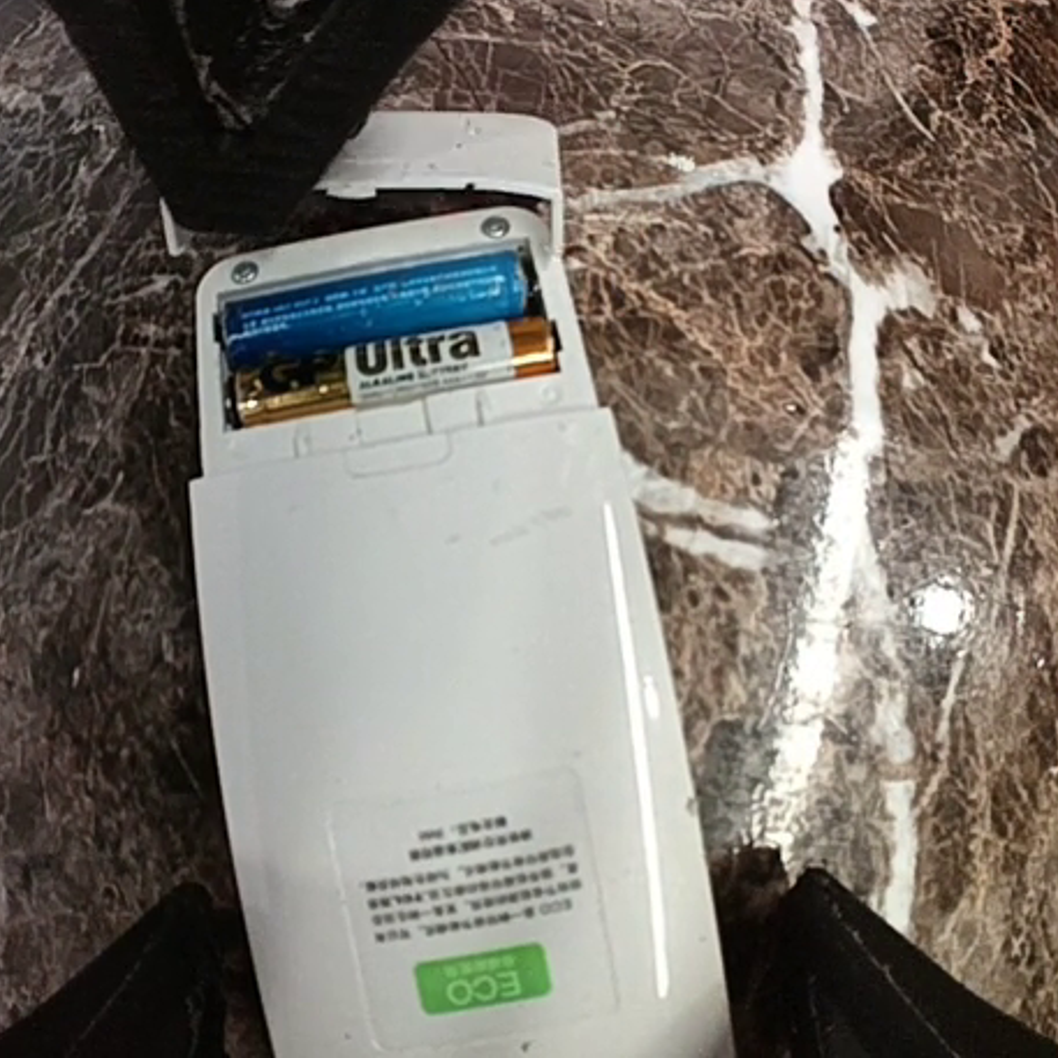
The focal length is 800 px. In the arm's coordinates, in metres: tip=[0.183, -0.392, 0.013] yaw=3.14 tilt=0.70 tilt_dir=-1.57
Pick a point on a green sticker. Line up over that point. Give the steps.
Green sticker: at (512, 975)
Where the gripper would land: (504, 926)
Gap right in the picture ≈ 0.001 m
Gap up in the picture ≈ -0.002 m
Picture right, in the arm's axes = (cos(yaw), sin(yaw)) = (cos(3.14), sin(3.14)) = (-1.000, 0.002)
Picture up, in the arm's axes = (-sin(yaw), cos(yaw)) = (-0.002, -1.000)
Move = gap right · picture right + gap up · picture up = 0.001 · (-1.000, 0.002) + (-0.002) · (-0.002, -1.000) = (-0.001, 0.002) m
New position = tip + move = (0.183, -0.392) + (-0.001, 0.002) = (0.182, -0.390) m
Distance to move = √((-0.001)² + 0.002²) = 0.002 m
Lined up before moving (within 0.02 m)? 0.002 < 0.02, so yes
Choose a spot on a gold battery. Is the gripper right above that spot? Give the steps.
Gold battery: at (399, 369)
Where the gripper would land: (504, 926)
Gap right in the picture ≈ -0.012 m
Gap up in the picture ≈ 0.071 m
Picture right, in the arm's axes = (cos(yaw), sin(yaw)) = (cos(3.14), sin(3.14)) = (-1.000, 0.002)
Picture up, in the arm's axes = (-sin(yaw), cos(yaw)) = (-0.002, -1.000)
Move = gap right · picture right + gap up · picture up = -0.012 · (-1.000, 0.002) + 0.071 · (-0.002, -1.000) = (0.012, -0.071) m
New position = tip + move = (0.183, -0.392) + (0.012, -0.071) = (0.195, -0.463) m
Distance to move = √(0.012² + (-0.071)²) = 0.072 m
Lined up (within 0.02 m)? 0.072 ≥ 0.02, so no
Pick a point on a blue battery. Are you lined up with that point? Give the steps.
Blue battery: at (441, 295)
Where the gripper would land: (504, 926)
Gap right in the picture ≈ -0.007 m
Gap up in the picture ≈ 0.082 m
Picture right, in the arm's axes = (cos(yaw), sin(yaw)) = (cos(3.14), sin(3.14)) = (-1.000, 0.002)
Picture up, in the arm's axes = (-sin(yaw), cos(yaw)) = (-0.002, -1.000)
Move = gap right · picture right + gap up · picture up = -0.007 · (-1.000, 0.002) + 0.082 · (-0.002, -1.000) = (0.007, -0.082) m
New position = tip + move = (0.183, -0.392) + (0.007, -0.082) = (0.190, -0.474) m
Distance to move = √(0.007² + (-0.082)²) = 0.082 m
Lined up (within 0.02 m)? 0.082 ≥ 0.02, so no
